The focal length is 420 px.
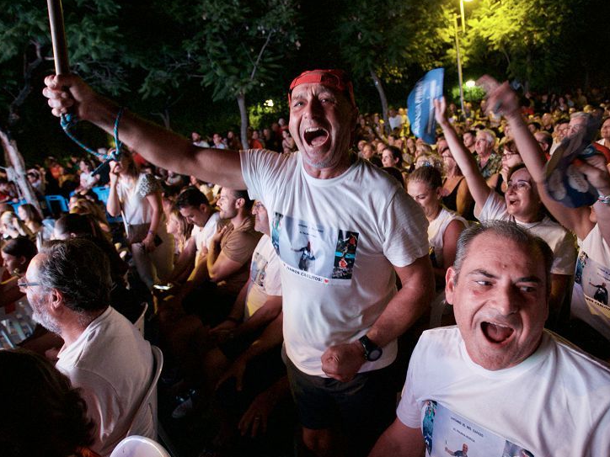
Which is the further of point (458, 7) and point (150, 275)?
point (458, 7)

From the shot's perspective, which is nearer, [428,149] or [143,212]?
[143,212]

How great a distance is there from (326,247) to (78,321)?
136 cm

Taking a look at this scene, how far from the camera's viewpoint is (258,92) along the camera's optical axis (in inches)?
705

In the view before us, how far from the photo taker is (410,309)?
1979mm

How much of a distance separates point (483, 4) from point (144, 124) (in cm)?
2441

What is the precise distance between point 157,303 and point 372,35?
1523 centimetres

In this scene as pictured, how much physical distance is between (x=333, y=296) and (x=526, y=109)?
15.5 meters

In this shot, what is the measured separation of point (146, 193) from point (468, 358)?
4.86 m

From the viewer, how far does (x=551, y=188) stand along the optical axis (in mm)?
1749

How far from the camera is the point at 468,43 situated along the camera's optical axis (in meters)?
22.4

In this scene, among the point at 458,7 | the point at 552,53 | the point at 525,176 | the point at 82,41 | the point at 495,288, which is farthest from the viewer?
the point at 552,53

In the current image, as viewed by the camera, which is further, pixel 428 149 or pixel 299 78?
pixel 428 149

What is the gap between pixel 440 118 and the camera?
2.81m

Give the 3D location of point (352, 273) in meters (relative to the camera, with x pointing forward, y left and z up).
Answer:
(1.97, -0.22, -0.21)

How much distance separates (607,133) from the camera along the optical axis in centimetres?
715

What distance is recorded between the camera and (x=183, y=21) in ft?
41.3

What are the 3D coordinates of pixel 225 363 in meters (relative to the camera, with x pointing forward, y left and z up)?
(3.47, 0.66, -1.13)

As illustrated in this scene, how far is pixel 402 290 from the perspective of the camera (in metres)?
2.01

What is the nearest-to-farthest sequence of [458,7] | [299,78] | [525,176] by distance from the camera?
[299,78] → [525,176] → [458,7]

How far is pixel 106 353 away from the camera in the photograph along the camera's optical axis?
6.62 ft

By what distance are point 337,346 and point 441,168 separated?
430cm

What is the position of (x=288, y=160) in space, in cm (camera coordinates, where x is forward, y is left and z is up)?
(216, 8, 35)
